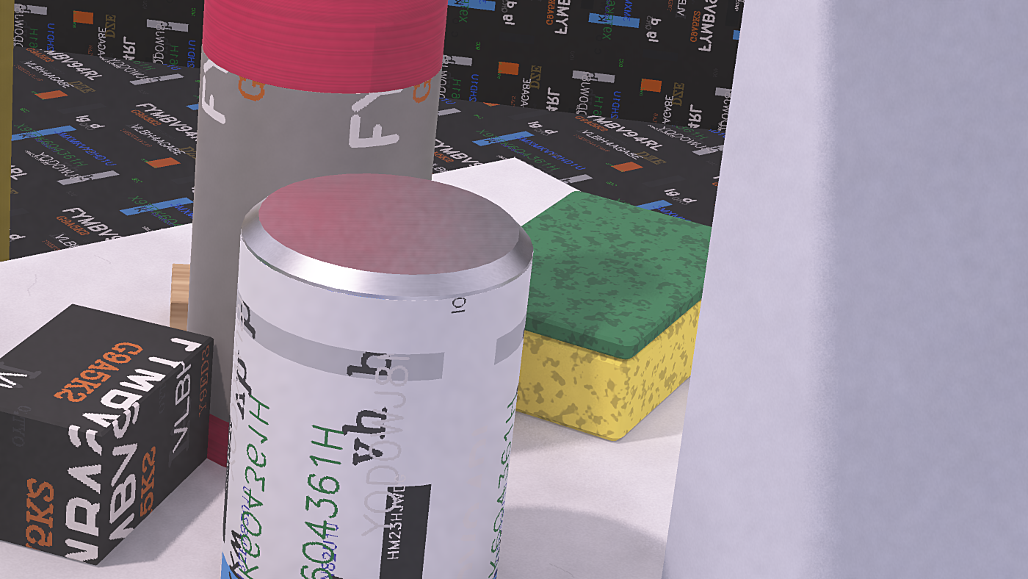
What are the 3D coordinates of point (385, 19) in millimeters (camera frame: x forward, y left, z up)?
(668, 35, 73)

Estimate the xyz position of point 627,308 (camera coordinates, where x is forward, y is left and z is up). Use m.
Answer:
(0.772, -0.036, -0.006)

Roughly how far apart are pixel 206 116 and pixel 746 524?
19.6 centimetres

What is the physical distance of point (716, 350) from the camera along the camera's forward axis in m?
0.62

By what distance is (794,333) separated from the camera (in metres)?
0.59

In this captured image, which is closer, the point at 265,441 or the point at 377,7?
the point at 265,441

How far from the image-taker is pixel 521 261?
0.61 metres

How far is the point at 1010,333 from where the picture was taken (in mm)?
523

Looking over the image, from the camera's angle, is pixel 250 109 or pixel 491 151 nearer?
pixel 250 109

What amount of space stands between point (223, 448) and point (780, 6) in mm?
234

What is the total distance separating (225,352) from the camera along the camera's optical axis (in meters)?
0.71

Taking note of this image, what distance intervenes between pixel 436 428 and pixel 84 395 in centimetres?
11.5

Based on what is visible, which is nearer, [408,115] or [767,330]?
[767,330]

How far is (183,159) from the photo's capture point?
116.93 inches

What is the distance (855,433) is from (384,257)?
0.398 feet

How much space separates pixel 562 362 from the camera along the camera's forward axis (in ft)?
2.50

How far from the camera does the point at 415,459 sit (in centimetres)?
60.7
